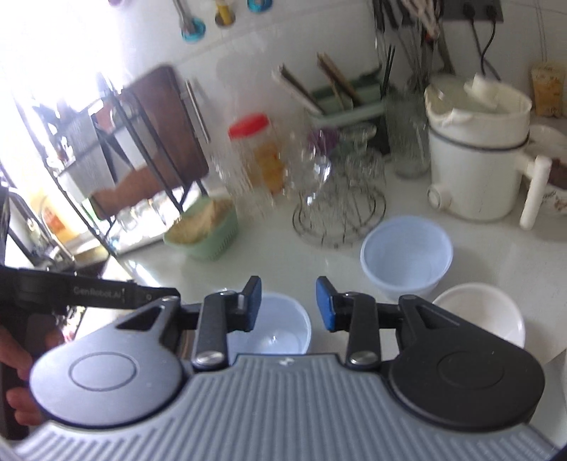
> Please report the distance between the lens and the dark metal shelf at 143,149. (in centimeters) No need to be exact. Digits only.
45
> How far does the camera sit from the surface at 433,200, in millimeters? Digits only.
365
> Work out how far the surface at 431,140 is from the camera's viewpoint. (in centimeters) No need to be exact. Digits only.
34
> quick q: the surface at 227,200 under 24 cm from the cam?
no
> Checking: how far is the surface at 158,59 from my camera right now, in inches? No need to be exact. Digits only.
19
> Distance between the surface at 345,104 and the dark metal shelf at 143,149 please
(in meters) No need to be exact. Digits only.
0.42
